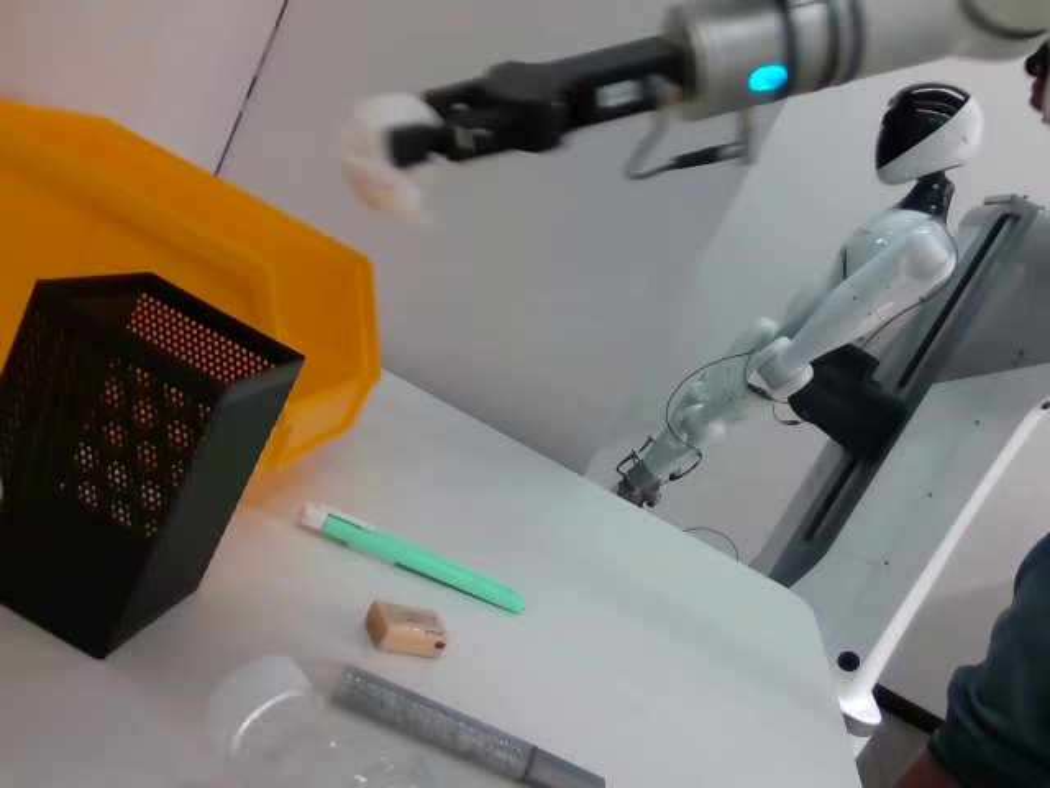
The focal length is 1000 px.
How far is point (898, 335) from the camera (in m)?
2.063
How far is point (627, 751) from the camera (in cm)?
45.1
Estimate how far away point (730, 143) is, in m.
0.800
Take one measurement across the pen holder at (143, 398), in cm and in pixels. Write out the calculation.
Actual span ≈ 13.1 cm
Edges: (30, 619), (184, 292)
Span in the image = √((184 − 30)² + (619 − 292)²) = 361 px
